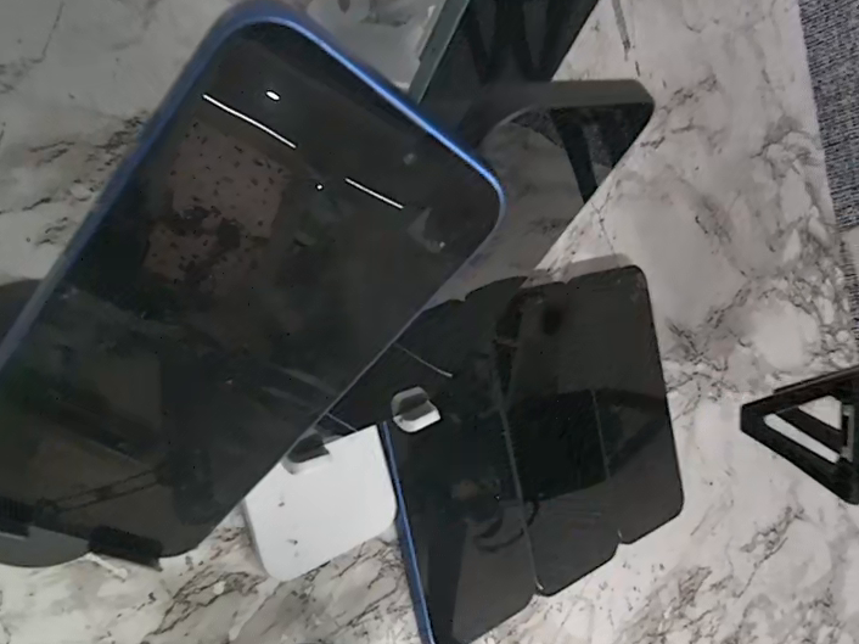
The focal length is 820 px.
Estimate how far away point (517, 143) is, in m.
0.192
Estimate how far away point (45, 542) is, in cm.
26.2
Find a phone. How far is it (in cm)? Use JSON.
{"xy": [292, 212], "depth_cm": 17.1}
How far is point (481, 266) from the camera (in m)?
0.242
